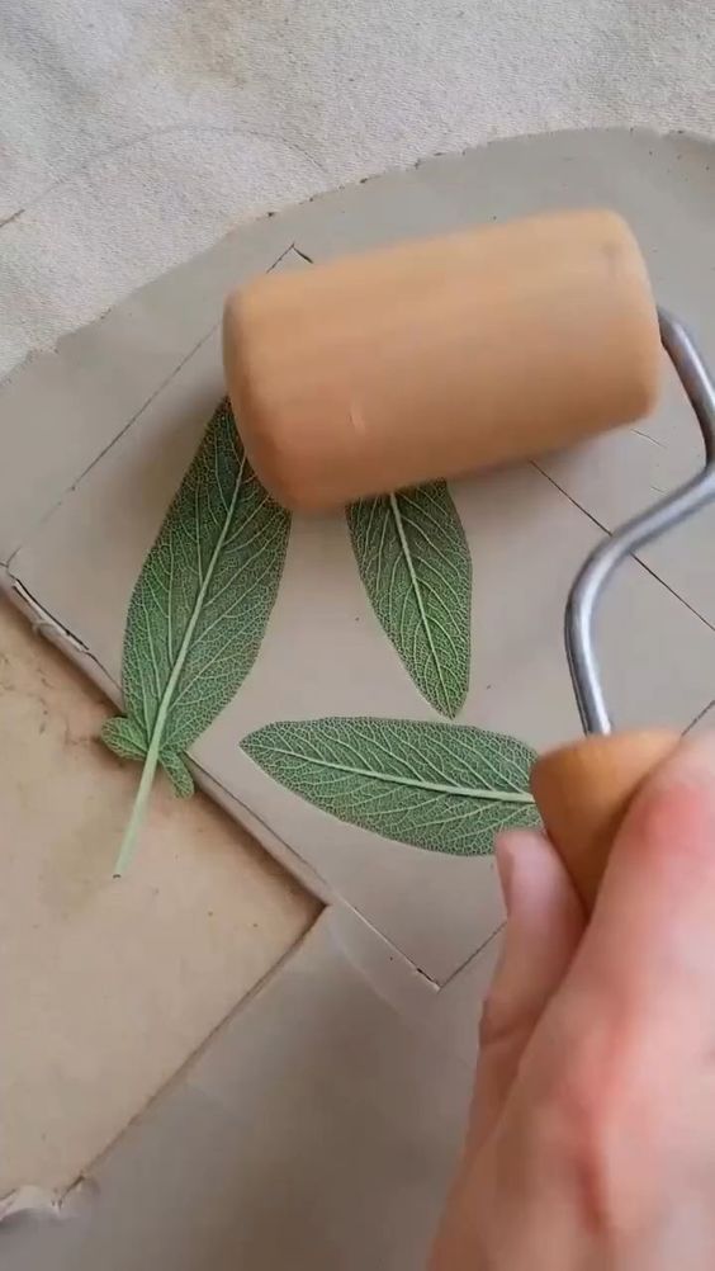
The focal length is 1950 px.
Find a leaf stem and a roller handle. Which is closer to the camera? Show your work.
Leaf stem: pixel (137, 808), depth ≈ 33.7 cm
Roller handle: pixel (595, 797), depth ≈ 28.4 cm
Comparison: 28.4 < 33.7
Answer: roller handle
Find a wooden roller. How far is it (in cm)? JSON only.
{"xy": [458, 410], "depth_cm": 31.3}
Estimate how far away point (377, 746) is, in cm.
33.8
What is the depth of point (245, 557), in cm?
34.3
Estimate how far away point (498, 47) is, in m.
0.37
